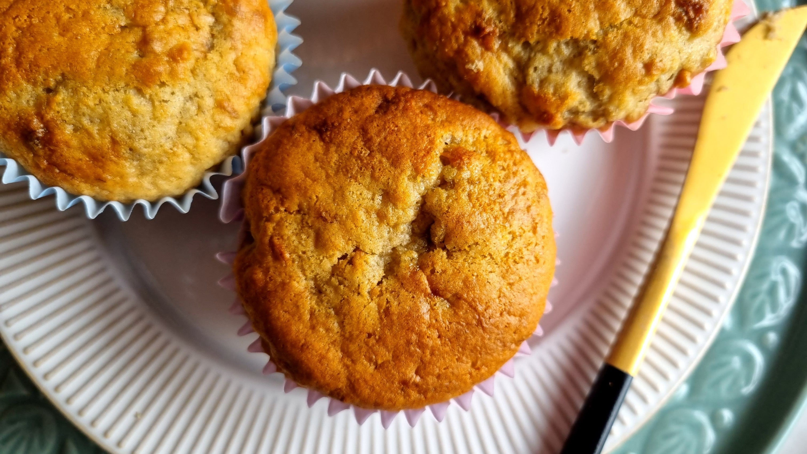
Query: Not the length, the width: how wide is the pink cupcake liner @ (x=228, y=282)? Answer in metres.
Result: 0.073 metres
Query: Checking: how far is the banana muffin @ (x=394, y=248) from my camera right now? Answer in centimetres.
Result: 11.3 centimetres
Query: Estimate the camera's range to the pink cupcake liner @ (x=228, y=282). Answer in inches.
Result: 4.9 inches
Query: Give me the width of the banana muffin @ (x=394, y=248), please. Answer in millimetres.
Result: 62 millimetres
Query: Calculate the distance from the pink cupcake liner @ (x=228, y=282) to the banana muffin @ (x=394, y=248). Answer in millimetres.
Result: 38 millimetres
